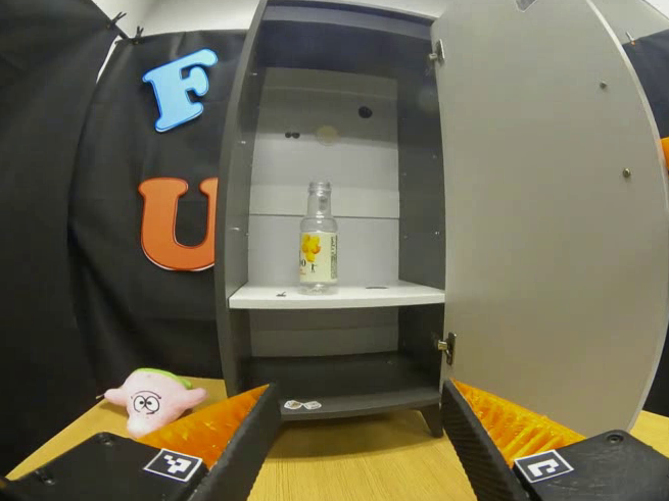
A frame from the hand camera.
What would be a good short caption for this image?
Gripper facing an open cabinet with a bottle
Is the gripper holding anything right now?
No, it's empty
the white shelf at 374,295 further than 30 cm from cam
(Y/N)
Y.
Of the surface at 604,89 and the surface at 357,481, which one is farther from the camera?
surface at 357,481
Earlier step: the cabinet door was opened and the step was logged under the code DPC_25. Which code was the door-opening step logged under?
DPC_25
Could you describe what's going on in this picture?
A tall, dark-framed cabinet stands open on a wooden surface, with a clear bottle on its white middle shelf. A pink plush toy lies to the left, and large letters F and U hang on black fabric behind it. Two orange gripper fingers reach in from the bottom of the view.
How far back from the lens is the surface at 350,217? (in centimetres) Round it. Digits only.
72
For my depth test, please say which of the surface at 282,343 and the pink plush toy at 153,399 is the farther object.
surface at 282,343
